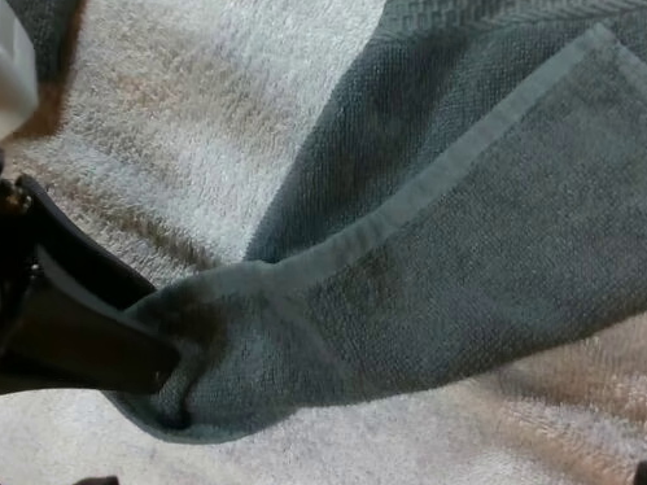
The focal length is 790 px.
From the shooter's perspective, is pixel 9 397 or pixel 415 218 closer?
pixel 415 218

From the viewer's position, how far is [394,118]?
1.074ft

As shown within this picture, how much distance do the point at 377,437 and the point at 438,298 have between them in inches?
2.47

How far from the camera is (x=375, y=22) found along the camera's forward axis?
13.39 inches

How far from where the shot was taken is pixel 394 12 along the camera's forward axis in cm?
33.1

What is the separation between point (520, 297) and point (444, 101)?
0.085 meters

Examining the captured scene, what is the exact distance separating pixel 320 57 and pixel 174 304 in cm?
12.6

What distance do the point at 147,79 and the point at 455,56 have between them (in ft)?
0.501

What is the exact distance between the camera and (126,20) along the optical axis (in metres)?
0.395

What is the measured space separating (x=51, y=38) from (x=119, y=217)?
9.9cm

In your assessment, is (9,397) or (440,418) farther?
(9,397)

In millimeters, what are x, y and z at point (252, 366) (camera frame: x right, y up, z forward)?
(-30, -53, 333)

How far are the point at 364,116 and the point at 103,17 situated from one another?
0.157 meters

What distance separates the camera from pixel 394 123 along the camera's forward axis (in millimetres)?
328

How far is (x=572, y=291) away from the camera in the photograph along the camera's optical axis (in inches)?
11.59

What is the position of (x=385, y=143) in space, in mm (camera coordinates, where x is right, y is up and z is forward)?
(26, 41, 328)

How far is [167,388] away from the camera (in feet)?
1.134

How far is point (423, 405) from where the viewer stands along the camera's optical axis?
31.4 centimetres

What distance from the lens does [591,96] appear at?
30.0 centimetres

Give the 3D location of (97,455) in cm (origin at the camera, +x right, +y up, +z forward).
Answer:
(-10.7, -10.1, 37.6)

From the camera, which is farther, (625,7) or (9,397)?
(9,397)
